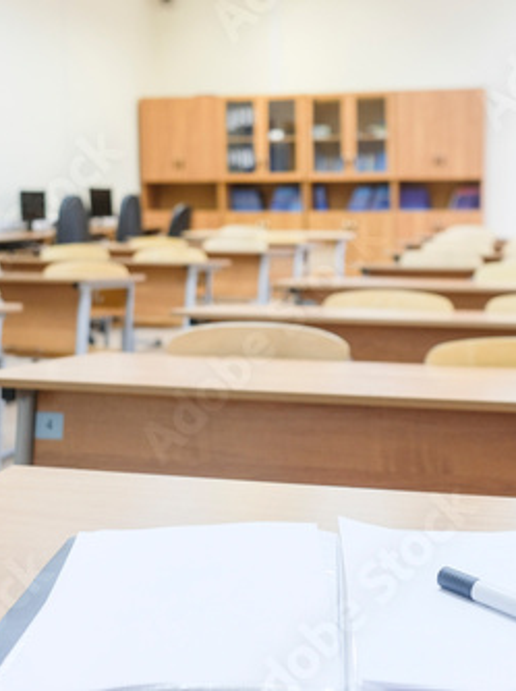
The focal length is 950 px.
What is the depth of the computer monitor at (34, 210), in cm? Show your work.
Opposite edges: (31, 190), (31, 230)
Physical size ~ 33.1 cm
Size in the image = 230 - 190 = 40 px
Distance from the camera = focal length * physical size / size in the image = 950 * 33.1 / 40 = 786.1 cm
